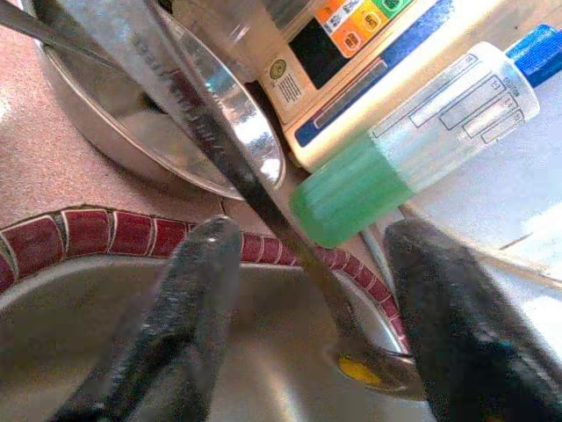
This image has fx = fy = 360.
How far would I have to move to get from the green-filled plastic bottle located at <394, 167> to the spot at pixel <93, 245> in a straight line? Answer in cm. 18.8 centimetres
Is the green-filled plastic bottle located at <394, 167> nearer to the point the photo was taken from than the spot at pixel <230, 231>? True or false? false
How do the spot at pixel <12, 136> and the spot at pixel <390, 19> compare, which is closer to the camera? the spot at pixel <12, 136>
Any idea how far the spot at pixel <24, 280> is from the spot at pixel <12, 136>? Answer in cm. 5.8 centimetres
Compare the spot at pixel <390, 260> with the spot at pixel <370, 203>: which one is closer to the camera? the spot at pixel <390, 260>
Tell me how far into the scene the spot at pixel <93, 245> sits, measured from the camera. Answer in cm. 14.3 centimetres
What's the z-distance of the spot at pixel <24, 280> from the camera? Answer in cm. 11.9 centimetres
